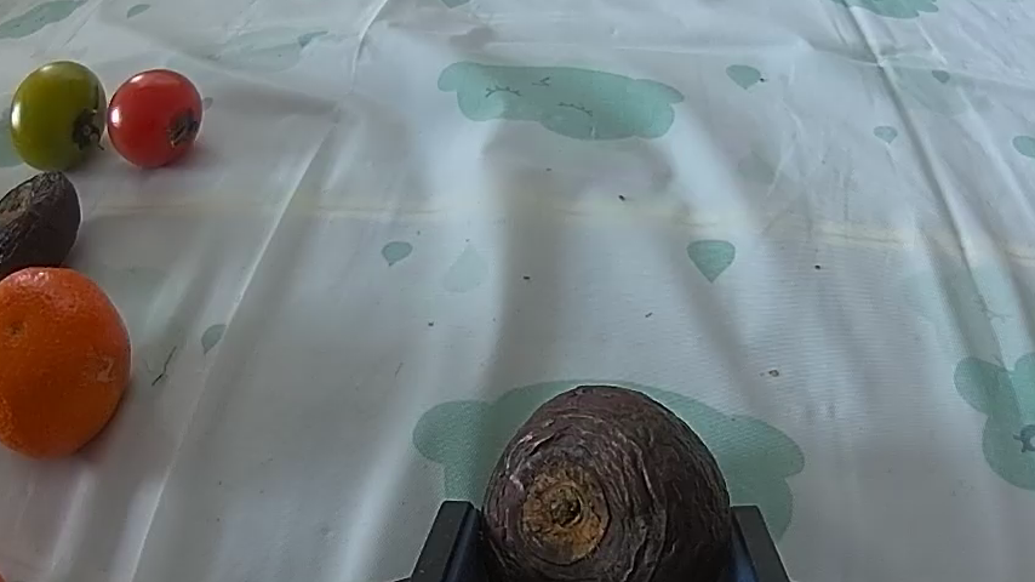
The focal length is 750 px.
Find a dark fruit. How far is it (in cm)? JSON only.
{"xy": [602, 497], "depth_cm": 10.7}
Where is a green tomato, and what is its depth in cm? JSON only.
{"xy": [57, 103], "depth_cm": 18.3}
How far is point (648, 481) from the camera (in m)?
0.106
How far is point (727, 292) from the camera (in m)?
0.167
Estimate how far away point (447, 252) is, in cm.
17.4
